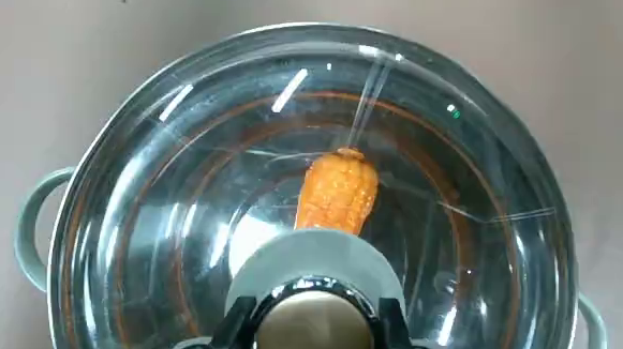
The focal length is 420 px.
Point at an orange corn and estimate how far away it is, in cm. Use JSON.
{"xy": [337, 192], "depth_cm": 22.7}
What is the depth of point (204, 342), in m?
0.116
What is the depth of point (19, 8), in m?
0.321
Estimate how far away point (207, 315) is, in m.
0.222
